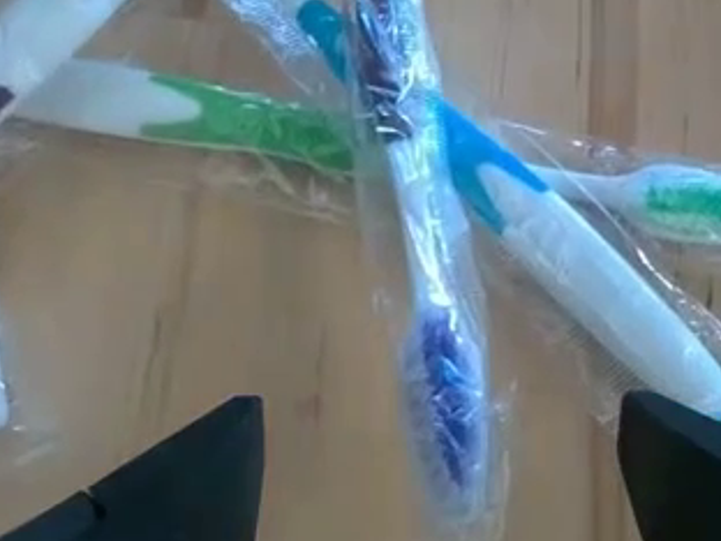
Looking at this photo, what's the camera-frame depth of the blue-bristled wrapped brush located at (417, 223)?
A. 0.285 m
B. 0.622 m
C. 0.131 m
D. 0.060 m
C
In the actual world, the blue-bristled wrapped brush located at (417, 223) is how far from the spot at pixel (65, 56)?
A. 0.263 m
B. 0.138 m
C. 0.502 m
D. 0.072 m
D
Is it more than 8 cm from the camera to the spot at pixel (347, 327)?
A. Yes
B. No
A
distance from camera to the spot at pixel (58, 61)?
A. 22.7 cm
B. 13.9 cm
B
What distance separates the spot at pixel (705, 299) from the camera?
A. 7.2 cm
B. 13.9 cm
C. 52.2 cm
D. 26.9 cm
B
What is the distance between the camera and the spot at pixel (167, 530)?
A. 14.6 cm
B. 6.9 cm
B
